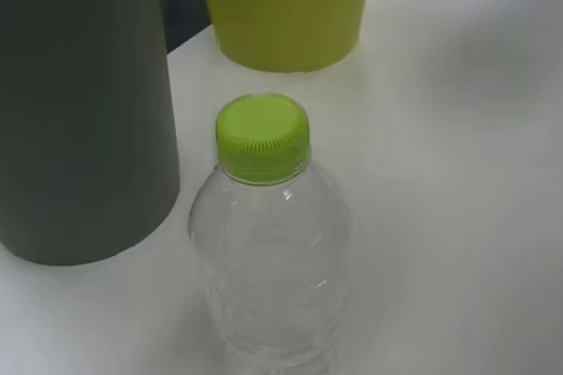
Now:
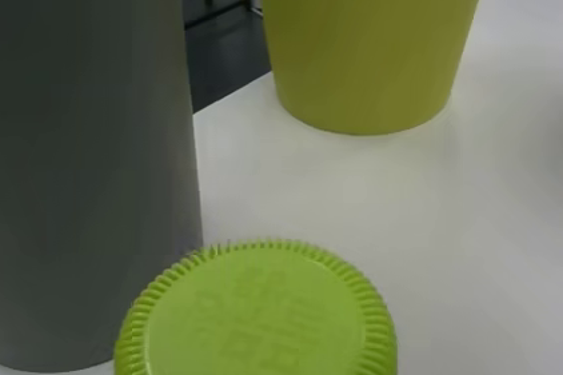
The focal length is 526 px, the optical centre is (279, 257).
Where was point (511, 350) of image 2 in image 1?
[408, 216]
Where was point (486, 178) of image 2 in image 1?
[389, 99]
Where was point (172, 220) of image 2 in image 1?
[158, 139]
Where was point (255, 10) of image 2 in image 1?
out of view
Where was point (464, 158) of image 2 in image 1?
[372, 84]
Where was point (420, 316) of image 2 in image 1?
[344, 201]
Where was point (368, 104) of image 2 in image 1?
[294, 46]
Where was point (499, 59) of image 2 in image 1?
[398, 2]
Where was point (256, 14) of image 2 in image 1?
out of view
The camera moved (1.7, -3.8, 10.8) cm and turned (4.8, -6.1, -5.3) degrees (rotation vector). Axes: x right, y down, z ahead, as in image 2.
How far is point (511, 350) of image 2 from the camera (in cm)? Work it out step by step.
Same point in image 1: (408, 216)
Lens distortion: small
With the camera's turn undone = (408, 216) rotated by (-4.8, 6.1, 5.3) degrees = (470, 275)
Disparity in y = 275 − 350 = -75 px
Pixels from centre = 275 − 257 = 18 px
Depth = (focal length × move down − pixels from centre × move ahead) / disparity = (526 × (-3.8) − 18 × 10.8) / (-75) = (-1998.8 − 194.4) / (-75) = -2193.2 / (-75) = 29.2 cm
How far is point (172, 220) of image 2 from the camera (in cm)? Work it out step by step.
Same point in image 1: (158, 139)
Lens distortion: small
With the camera's turn undone = (158, 139) rotated by (-4.8, 6.1, 5.3) degrees = (226, 178)
Disparity in x = 226 − 172 = 54 px
Pixels from centre = 226 − 279 = -53 px
Depth = (focal length × move right − pixels from centre × move ahead) / disparity = (526 × 1.7 − (-53) × 10.8) / 54 = (894.2 − (-572.4)) / 54 = 1466.6 / 54 = 27.2 cm
